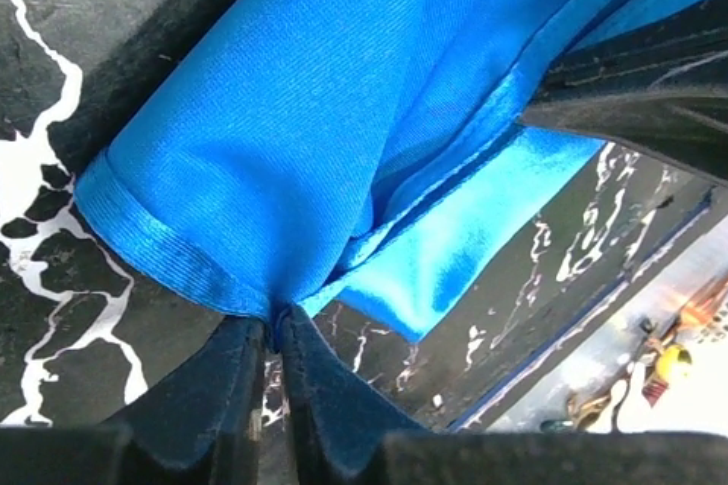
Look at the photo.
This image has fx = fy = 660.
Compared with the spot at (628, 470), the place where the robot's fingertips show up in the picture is higher.
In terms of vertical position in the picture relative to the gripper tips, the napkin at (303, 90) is further up.
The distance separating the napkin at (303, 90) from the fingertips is 5 cm.
